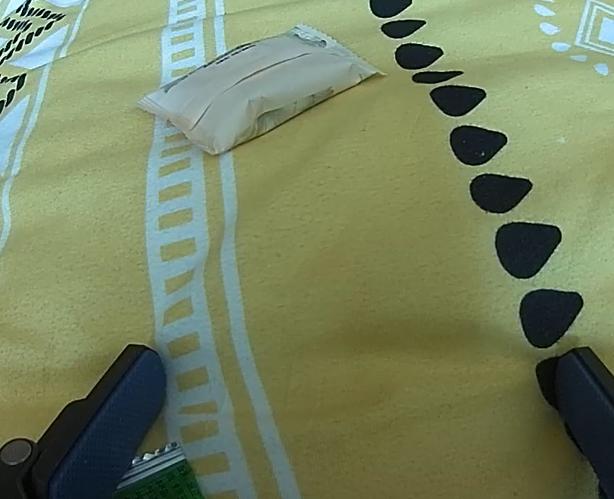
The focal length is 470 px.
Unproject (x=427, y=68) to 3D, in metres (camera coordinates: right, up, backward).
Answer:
(0.042, 0.064, -0.153)

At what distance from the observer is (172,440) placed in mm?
95

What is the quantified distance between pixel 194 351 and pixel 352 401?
38mm

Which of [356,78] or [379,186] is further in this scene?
[356,78]

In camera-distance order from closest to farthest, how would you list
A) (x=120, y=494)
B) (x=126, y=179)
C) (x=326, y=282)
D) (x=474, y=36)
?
(x=120, y=494) < (x=326, y=282) < (x=126, y=179) < (x=474, y=36)

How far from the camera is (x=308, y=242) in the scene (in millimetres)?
118

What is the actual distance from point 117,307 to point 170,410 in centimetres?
3.0

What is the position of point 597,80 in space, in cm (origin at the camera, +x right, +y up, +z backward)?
(10.5, 6.2, -14.0)

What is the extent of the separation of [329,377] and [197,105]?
0.097 meters

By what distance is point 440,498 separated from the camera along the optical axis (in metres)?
0.083

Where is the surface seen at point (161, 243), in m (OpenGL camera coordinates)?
(-0.039, 0.001, -0.122)

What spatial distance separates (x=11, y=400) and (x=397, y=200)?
116 mm

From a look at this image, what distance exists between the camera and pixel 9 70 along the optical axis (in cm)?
18.5

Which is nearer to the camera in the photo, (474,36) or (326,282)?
(326,282)

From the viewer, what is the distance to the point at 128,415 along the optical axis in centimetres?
8.9

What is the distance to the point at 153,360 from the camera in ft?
0.324

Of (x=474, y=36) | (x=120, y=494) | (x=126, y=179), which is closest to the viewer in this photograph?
(x=120, y=494)

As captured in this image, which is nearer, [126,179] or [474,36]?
[126,179]

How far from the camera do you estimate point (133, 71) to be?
0.534 ft

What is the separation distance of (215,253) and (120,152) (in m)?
0.053

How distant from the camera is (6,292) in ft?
0.379

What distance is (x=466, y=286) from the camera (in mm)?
107

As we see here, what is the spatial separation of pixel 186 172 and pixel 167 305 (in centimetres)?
4.2
